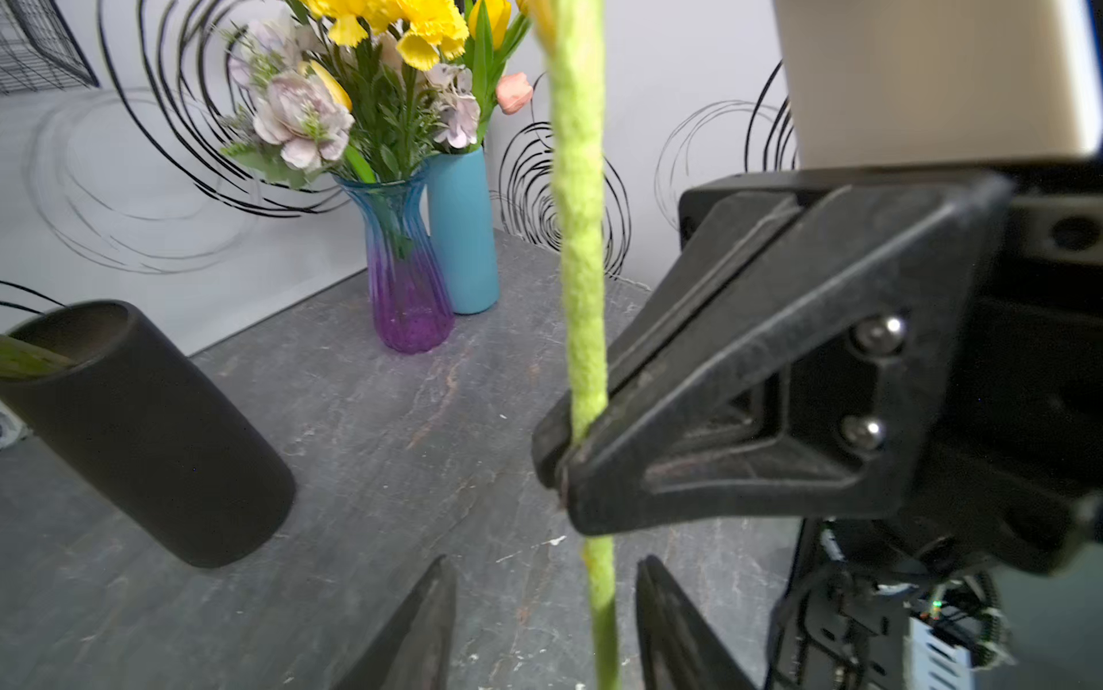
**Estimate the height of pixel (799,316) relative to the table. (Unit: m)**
0.336m

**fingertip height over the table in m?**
0.272m

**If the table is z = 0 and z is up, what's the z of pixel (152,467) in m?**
0.132m

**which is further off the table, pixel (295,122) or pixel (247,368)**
Pixel (295,122)

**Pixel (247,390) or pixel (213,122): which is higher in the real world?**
Pixel (213,122)

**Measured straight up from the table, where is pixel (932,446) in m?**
0.309m

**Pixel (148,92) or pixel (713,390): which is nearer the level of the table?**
Pixel (148,92)

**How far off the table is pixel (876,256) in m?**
0.345m

